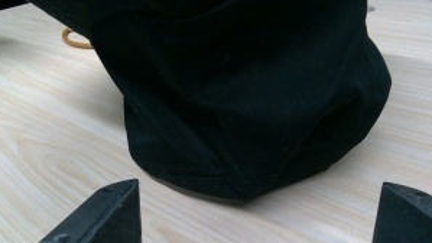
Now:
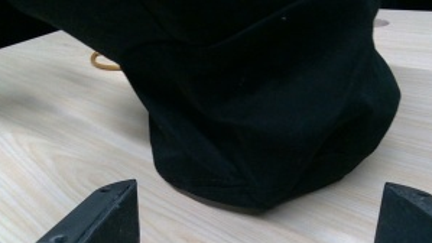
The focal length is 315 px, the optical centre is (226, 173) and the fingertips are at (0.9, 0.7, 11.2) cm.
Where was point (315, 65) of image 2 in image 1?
[305, 47]
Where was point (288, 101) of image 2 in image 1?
[275, 85]
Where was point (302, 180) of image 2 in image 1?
[287, 169]
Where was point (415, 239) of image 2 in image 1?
[412, 238]
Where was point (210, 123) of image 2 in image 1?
[189, 107]
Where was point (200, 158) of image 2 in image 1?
[178, 145]
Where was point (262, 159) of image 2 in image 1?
[245, 147]
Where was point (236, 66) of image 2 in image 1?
[218, 45]
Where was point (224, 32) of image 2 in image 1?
[205, 5]
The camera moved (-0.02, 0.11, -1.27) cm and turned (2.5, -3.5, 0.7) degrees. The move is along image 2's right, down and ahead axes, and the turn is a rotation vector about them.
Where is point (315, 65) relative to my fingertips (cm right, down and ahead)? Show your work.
In image 1: (305, 47)
Lens distortion: small
Without the rotation = (305, 47) rotated by (-2.5, 3.5, -0.7) degrees = (323, 60)
Parallax in x = 323 - 315 = 8 px, too small to triangulate
Depth by eye ≈ 15.0 cm
Right of the camera = (x - centre x) × depth / focal length = (315 - 226) × 15.0 / 315 = 4.2 cm
Down from the camera = (y - centre y) × depth / focal length = (65 - 173) × 15.0 / 315 = -5.1 cm
From the fingertips = (right, down, depth) - fingertips = (4.2, -5.1, 15.0) - (0.9, 0.7, 11.2) = (3.3, -5.8, 3.8) cm
If I closed now, would that point be between the fingertips? no
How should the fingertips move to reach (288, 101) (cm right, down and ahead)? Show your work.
In image 1: (275, 85)
Lens distortion: small
Without the rotation = (275, 85) rotated by (-2.5, 3.5, -0.7) degrees = (293, 98)
Parallax in x = 293 - 288 = 5 px, too small to triangulate
Depth by eye ≈ 15.3 cm
Right of the camera = (x - centre x) × depth / focal length = (288 - 226) × 15.3 / 315 = 3.0 cm
Down from the camera = (y - centre y) × depth / focal length = (101 - 173) × 15.3 / 315 = -3.5 cm
From the fingertips = (right, down, depth) - fingertips = (3.0, -3.5, 15.3) - (0.9, 0.7, 11.2) = (2.1, -4.2, 4.1) cm
If I closed now, would that point be between the fingertips? no
